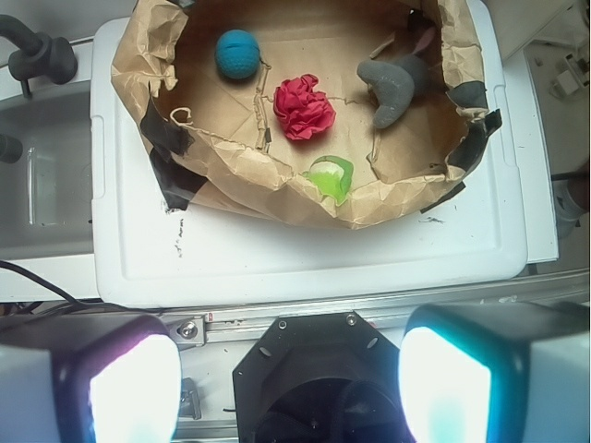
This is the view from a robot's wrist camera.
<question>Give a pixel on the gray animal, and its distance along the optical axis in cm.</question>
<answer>[391, 84], 24.9 cm</answer>
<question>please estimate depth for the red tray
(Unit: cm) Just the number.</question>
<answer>not in frame</answer>
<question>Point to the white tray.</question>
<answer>[305, 254]</answer>
